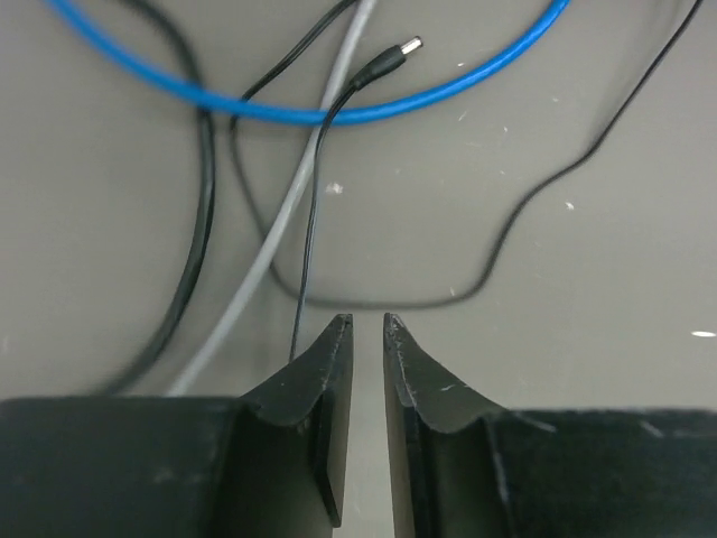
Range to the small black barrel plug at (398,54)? 18.6 centimetres from the camera.
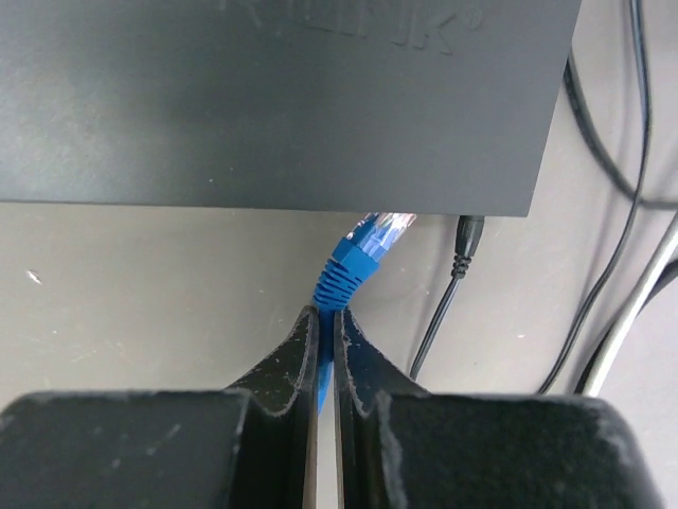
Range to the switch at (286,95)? 9.8 centimetres from the camera.
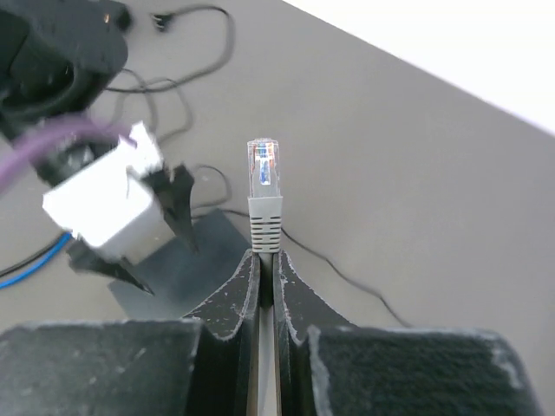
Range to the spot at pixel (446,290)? 42.2 centimetres from the camera.
